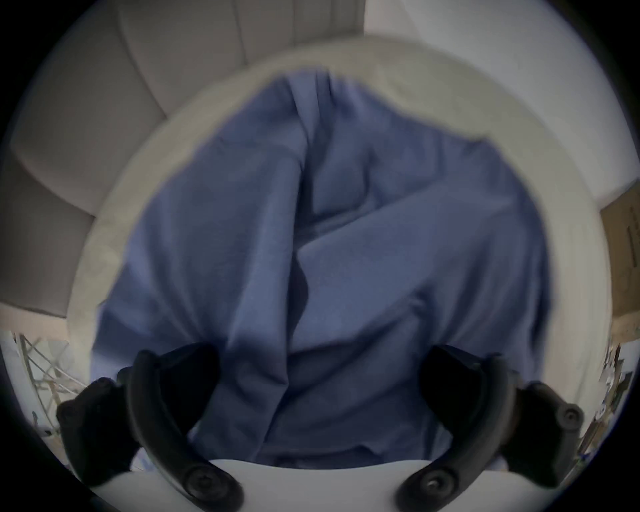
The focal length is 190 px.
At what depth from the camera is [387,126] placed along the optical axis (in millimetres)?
115

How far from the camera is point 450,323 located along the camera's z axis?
0.245 ft

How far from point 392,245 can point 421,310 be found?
0.033m

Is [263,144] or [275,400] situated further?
[263,144]

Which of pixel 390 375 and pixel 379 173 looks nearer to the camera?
pixel 390 375

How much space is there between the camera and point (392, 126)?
11.6 cm

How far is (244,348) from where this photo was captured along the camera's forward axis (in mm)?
71

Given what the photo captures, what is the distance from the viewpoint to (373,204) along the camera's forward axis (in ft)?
0.299

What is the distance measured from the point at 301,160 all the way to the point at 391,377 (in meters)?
0.116

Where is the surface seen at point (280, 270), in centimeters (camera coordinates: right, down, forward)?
(-1.6, 0.5, 7.5)

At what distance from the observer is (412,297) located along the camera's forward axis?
78 mm

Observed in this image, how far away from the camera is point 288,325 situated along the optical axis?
75 millimetres

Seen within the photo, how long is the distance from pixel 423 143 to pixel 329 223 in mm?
104

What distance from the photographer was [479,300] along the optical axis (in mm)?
77

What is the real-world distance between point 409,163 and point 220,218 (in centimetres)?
11.6

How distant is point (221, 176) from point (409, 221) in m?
0.108

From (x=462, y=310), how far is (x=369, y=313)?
5.5cm

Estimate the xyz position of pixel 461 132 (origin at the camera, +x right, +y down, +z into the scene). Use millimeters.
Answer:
(134, -118, 121)

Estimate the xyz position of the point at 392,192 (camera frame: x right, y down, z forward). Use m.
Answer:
(0.038, -0.034, 0.092)

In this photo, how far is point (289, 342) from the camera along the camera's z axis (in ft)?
0.242

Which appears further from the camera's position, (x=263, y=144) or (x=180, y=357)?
(x=263, y=144)
